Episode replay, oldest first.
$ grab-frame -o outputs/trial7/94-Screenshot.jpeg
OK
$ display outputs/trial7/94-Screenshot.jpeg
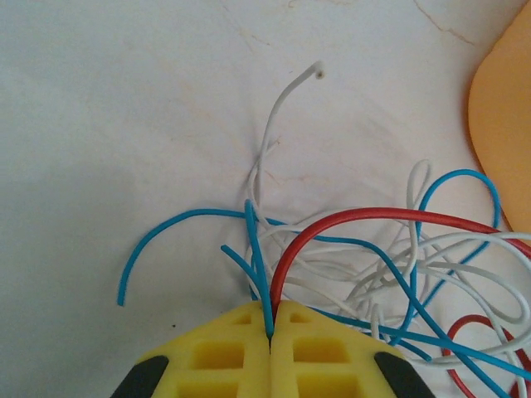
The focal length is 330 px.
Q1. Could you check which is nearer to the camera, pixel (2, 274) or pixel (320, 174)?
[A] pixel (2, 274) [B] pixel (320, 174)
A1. A

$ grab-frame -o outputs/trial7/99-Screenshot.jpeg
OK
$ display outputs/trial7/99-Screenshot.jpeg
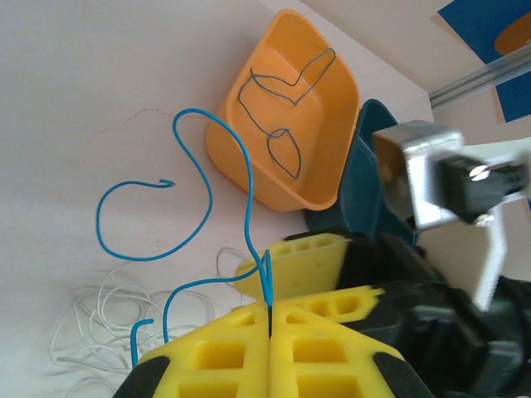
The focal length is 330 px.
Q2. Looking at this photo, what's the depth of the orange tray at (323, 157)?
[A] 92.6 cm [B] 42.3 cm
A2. B

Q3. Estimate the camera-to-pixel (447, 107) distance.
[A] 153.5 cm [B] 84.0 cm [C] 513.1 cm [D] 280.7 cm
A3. B

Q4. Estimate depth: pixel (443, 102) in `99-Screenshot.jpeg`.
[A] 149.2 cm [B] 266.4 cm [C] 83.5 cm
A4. C

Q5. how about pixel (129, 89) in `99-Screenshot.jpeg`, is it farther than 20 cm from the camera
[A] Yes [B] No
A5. A

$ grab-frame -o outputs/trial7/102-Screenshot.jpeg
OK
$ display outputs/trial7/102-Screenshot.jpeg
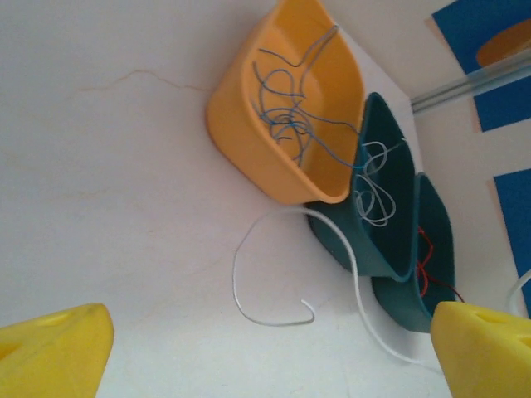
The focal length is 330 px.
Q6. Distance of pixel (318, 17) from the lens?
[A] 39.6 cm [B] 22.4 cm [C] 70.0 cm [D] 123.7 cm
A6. A

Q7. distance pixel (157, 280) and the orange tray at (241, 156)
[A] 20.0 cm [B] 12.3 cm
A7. B

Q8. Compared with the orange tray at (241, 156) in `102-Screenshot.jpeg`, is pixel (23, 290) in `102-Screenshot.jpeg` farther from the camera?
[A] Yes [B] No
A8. B

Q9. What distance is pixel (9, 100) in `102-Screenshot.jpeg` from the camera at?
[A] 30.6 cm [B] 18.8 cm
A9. B

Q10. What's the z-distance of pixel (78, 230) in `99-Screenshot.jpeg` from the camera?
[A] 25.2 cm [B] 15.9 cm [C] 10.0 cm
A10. A

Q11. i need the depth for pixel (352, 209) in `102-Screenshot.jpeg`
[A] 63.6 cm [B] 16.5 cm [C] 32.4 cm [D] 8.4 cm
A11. C

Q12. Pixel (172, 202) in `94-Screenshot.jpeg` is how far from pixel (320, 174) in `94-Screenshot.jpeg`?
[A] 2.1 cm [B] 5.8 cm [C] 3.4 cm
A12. B

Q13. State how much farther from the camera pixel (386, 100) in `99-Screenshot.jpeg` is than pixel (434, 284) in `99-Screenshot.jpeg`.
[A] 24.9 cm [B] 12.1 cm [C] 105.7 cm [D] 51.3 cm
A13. D

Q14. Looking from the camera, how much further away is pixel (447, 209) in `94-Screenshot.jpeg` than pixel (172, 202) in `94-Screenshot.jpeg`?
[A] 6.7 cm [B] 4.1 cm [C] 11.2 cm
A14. A

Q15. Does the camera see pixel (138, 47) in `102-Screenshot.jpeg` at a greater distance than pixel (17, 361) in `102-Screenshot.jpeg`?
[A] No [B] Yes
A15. B

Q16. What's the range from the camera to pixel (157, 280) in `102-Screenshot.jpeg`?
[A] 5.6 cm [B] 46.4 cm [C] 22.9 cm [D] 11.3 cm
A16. C

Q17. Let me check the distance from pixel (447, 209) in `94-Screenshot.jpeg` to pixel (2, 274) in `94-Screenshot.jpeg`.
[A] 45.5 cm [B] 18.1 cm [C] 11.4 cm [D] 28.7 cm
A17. B

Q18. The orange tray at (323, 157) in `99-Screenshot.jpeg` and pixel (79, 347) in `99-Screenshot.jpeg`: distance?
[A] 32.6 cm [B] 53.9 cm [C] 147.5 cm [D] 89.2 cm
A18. A

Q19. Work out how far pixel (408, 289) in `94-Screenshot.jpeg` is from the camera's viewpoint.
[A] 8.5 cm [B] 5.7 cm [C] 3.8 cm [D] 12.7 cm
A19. D

